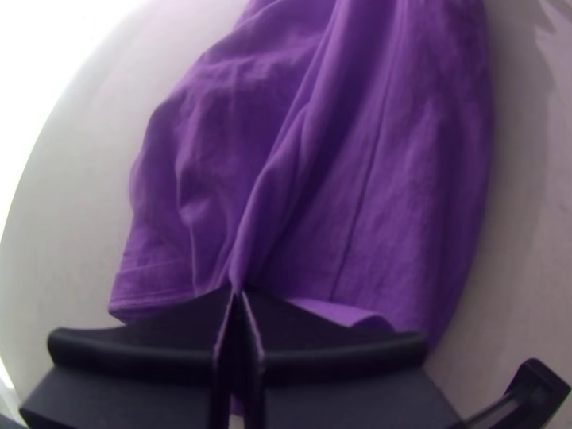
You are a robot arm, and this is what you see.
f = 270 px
What's the camera depth reading for the spot at pixel (9, 312)?
Options: 19.4 cm | 89.5 cm | 41.7 cm | 192.2 cm
19.4 cm
What's the distance to the spot at pixel (155, 76) from the camera position?
Options: 28.2 cm | 19.6 cm
19.6 cm
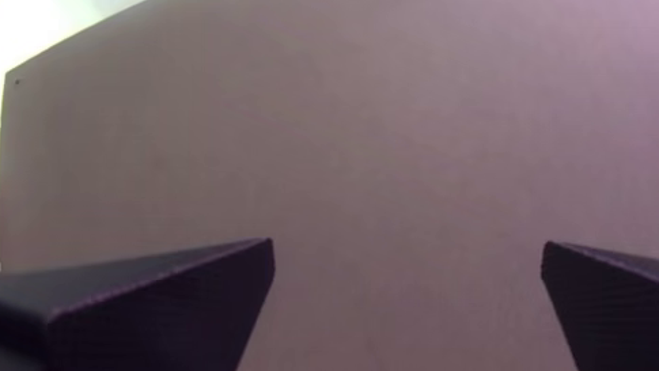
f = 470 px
What's the camera depth reading for the spot at pixel (110, 117)?
Options: 38.1 cm | 79.9 cm | 18.1 cm
38.1 cm
What's the distance to the spot at pixel (389, 237) from the camera position?
Options: 30.8 cm | 63.4 cm
30.8 cm
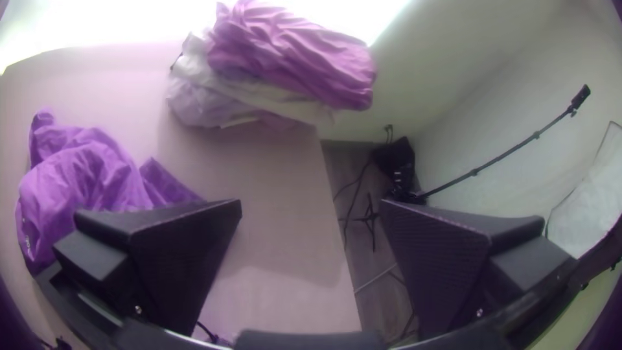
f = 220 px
What's the camera depth reading for the spot at pixel (446, 135)?
Options: 292.1 cm | 143.8 cm
143.8 cm
What's the distance to the spot at pixel (207, 166) from the camera position?
Options: 35.4 cm | 75.6 cm | 16.6 cm | 7.8 cm
35.4 cm
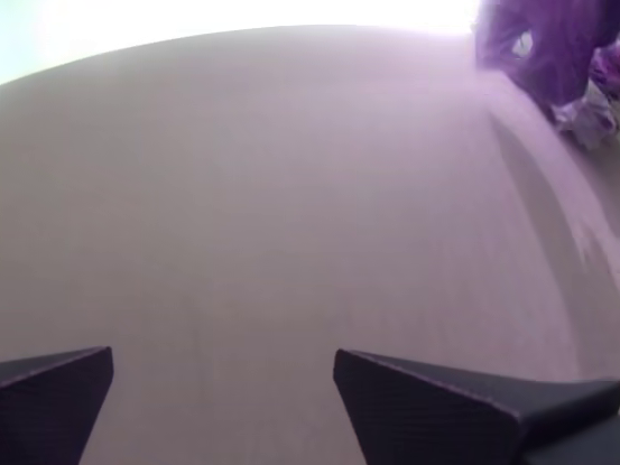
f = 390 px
What's the camera depth reading for the spot at pixel (195, 191)?
Options: 14.7 cm | 31.0 cm
31.0 cm
What's the distance to the spot at pixel (284, 359) from the camera position?
Options: 26.1 cm | 15.6 cm
26.1 cm
